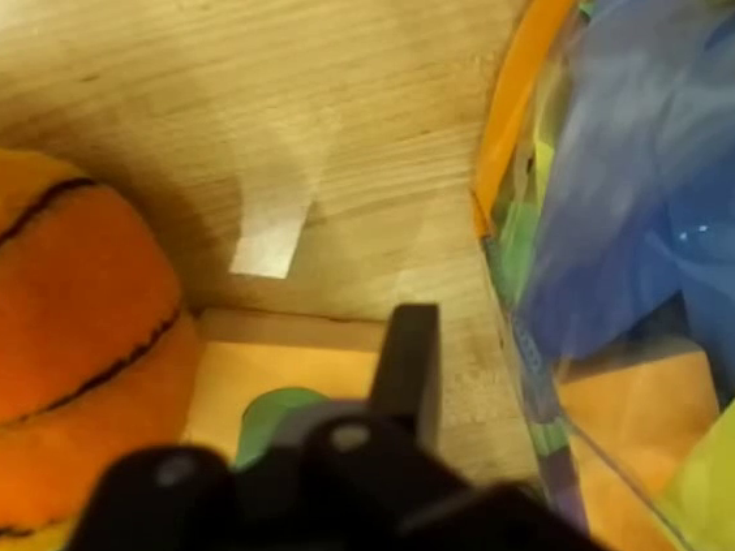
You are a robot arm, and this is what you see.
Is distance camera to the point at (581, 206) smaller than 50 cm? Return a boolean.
true
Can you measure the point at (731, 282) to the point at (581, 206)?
4.6 cm
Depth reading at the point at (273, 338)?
35.4 cm
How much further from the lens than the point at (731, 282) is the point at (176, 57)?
11.5 cm
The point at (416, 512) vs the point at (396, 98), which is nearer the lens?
the point at (416, 512)
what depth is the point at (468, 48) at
30.7 cm
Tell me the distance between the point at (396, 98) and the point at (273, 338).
9.8 cm
